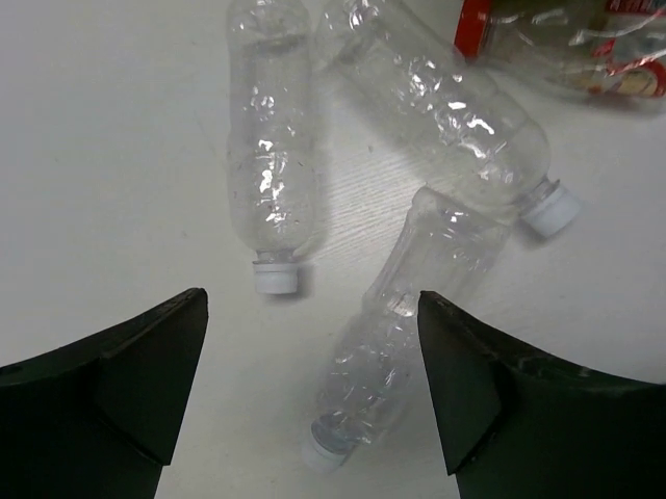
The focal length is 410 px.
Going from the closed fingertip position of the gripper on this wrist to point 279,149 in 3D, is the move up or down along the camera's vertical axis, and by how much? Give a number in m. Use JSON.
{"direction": "up", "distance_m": 0.086}

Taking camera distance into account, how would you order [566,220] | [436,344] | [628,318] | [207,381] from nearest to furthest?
1. [436,344]
2. [566,220]
3. [628,318]
4. [207,381]

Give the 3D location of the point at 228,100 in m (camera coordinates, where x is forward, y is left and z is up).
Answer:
(0.338, 0.080, 0.127)

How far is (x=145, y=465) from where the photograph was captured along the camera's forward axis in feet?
0.335

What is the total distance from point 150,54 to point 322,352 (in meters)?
0.295

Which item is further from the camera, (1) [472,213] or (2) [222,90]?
(2) [222,90]

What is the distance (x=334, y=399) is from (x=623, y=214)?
0.246 meters

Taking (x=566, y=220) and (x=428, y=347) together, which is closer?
(x=428, y=347)

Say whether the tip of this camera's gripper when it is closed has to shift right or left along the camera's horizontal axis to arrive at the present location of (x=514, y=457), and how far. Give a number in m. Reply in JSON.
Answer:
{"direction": "right", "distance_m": 0.040}

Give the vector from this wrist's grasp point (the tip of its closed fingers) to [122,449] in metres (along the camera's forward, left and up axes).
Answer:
(-0.059, 0.040, -0.027)

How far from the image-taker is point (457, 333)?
0.339 feet

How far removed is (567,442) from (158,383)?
0.311 feet

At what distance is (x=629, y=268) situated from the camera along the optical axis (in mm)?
280

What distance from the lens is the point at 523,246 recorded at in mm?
293

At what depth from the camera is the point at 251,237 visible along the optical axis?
0.935 feet

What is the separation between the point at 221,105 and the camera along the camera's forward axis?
339mm

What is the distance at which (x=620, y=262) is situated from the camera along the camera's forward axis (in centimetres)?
28.1

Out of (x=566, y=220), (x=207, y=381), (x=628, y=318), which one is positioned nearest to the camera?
(x=566, y=220)

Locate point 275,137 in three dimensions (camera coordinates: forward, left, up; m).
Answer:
(0.271, 0.033, 0.077)

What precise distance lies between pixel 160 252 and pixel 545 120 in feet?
1.041

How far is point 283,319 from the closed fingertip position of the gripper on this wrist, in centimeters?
17.8

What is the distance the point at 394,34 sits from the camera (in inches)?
12.45

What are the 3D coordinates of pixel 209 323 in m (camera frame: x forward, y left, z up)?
(0.332, 0.094, -0.057)

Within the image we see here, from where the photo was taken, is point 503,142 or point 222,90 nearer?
point 503,142

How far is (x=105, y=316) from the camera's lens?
13.72 inches

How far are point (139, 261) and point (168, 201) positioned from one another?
0.186 ft
